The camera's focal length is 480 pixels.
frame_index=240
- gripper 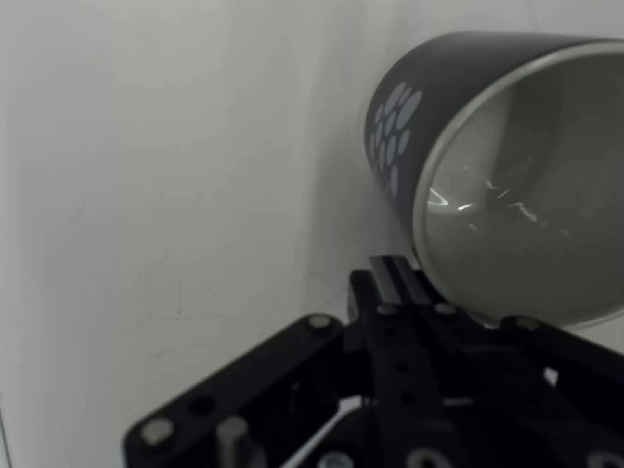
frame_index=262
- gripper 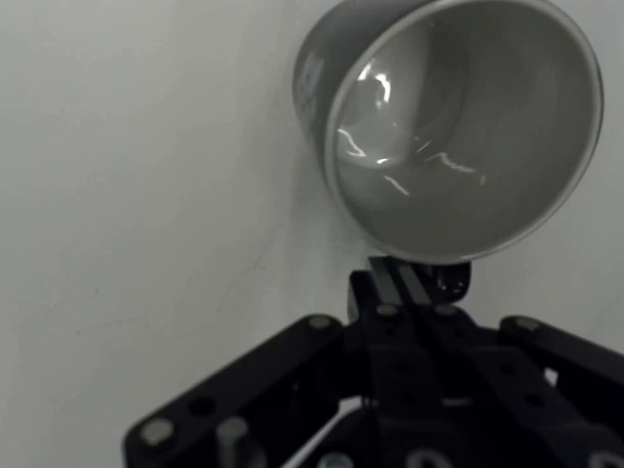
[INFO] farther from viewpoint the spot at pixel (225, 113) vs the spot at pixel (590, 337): the spot at pixel (590, 337)
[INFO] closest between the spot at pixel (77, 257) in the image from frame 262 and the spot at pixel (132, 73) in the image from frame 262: the spot at pixel (132, 73) in the image from frame 262
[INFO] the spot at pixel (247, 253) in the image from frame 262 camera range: 262mm
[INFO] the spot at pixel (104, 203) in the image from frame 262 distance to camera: 239mm
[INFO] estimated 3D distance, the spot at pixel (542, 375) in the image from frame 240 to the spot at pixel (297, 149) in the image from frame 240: 151mm
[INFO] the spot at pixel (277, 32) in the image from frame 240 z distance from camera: 201mm
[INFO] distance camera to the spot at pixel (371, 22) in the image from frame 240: 201mm
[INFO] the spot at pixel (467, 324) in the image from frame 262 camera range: 126mm
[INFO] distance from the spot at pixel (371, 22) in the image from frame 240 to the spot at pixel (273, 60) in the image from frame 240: 44mm
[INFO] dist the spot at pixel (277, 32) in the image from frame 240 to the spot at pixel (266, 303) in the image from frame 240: 134mm
